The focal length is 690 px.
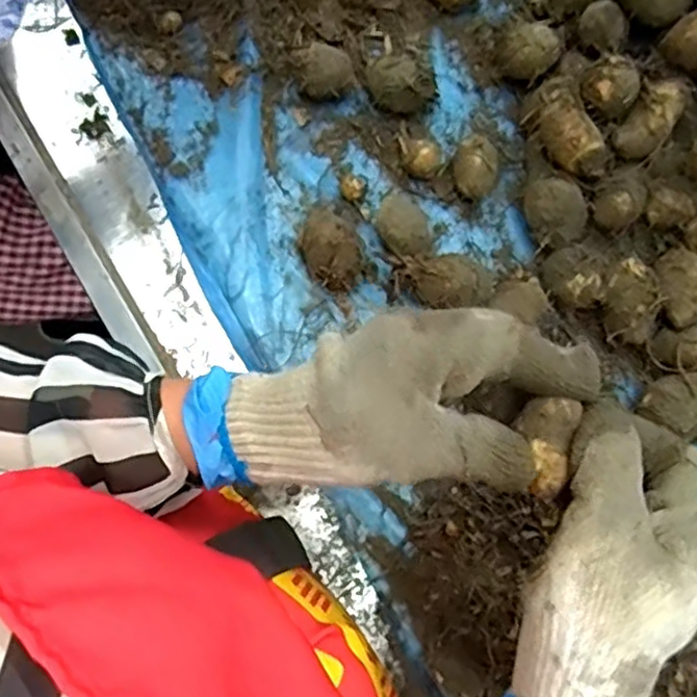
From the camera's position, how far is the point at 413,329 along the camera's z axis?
28.7cm

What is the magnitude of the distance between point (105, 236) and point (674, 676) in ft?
1.571

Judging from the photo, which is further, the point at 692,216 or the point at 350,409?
the point at 692,216

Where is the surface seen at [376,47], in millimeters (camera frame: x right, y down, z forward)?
(21, -235, 537)

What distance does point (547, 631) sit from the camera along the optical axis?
0.273 m

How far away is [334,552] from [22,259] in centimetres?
34.1

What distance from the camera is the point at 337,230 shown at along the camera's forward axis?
46.2 centimetres

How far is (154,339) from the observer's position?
1.605 ft

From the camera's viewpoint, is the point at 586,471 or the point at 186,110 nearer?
the point at 586,471

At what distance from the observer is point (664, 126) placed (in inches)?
18.49

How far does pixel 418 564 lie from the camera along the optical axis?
1.469 feet

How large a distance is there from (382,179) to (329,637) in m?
0.324

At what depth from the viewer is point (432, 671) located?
436mm

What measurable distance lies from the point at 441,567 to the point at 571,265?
21.7cm

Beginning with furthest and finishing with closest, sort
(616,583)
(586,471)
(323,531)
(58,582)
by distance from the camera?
(323,531) → (586,471) → (616,583) → (58,582)

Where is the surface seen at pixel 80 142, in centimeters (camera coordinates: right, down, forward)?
(-20.4, -15.7, 52.3)

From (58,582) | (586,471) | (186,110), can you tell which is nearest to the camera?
(58,582)

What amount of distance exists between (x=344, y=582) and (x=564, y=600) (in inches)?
8.32

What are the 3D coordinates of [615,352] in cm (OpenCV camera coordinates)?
(18.8, 0.3, 48.5)

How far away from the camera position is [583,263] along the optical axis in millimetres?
460

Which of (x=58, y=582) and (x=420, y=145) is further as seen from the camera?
(x=420, y=145)

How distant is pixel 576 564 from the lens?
0.895 feet

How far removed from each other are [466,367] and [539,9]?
0.361 meters
